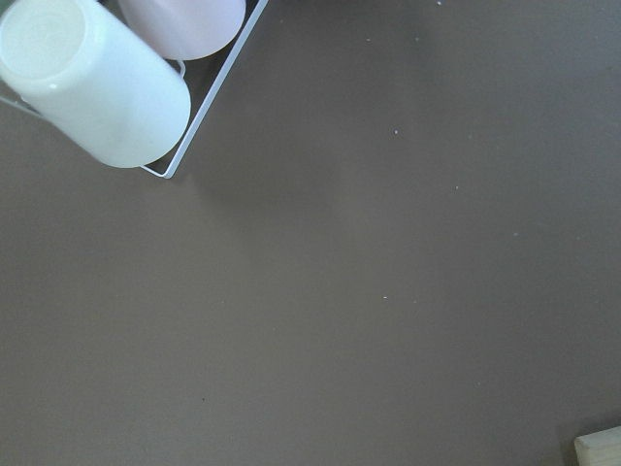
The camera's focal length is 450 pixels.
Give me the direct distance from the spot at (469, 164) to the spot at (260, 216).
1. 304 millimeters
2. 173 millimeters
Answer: 2
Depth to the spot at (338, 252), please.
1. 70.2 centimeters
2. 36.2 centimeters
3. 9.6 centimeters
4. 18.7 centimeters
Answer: 2
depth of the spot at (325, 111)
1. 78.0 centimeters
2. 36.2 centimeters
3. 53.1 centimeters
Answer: 2
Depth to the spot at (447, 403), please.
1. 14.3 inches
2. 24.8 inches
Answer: 1
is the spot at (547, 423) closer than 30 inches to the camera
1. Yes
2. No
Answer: 1
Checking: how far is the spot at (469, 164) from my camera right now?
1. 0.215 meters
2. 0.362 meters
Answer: 2
